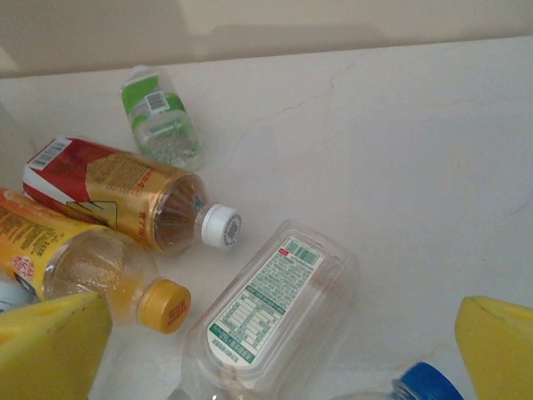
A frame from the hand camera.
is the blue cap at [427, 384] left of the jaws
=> no
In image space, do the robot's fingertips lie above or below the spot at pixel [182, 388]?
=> above
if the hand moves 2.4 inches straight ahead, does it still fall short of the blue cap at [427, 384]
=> no
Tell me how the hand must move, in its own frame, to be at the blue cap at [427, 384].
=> right 2.7 inches, then down 3.4 inches, then forward 1.5 inches
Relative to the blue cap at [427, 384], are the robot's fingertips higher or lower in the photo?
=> higher
